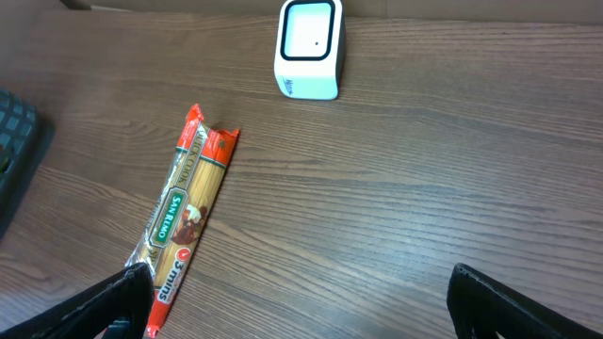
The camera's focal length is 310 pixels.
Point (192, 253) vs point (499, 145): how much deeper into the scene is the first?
62 mm
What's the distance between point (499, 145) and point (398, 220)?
153 mm
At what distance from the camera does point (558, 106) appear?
364 mm
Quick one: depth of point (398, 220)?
371 mm
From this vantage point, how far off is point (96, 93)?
616 mm
